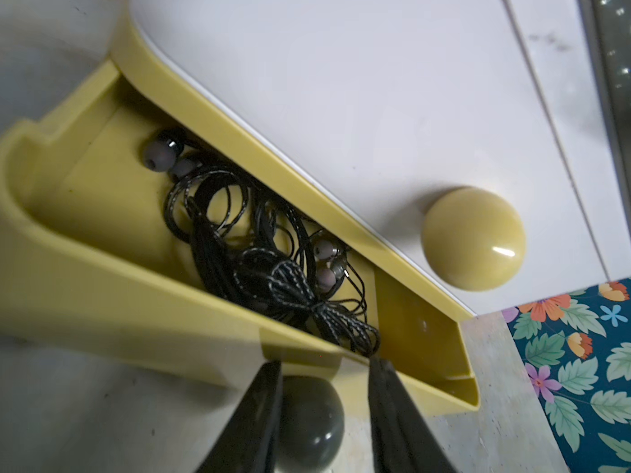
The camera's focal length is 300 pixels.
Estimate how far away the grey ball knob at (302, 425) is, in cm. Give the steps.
Actual size ≈ 1.8 cm
Opposite edges: (280, 423), (343, 429)
Apparent size = √((343 - 280)² + (429 - 423)²) = 63 px
Distance = focal length · actual size / apparent size = 300 · 1.8 / 63 = 8.6 cm
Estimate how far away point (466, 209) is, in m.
0.08
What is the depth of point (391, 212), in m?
0.10
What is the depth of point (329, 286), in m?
0.15
